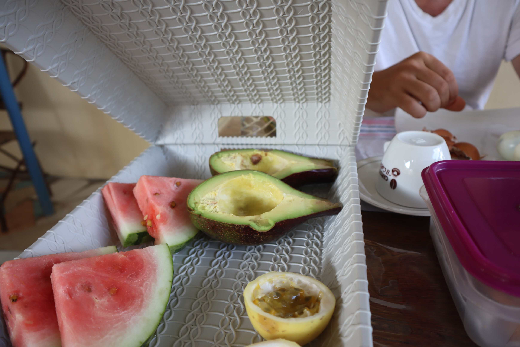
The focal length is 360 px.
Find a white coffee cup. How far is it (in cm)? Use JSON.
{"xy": [409, 166], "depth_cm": 35.9}
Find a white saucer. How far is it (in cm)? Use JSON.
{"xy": [373, 194], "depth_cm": 39.3}
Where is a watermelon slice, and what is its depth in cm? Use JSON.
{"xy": [166, 209], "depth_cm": 36.9}
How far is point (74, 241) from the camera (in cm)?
34.8
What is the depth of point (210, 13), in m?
0.325
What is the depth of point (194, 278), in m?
0.338
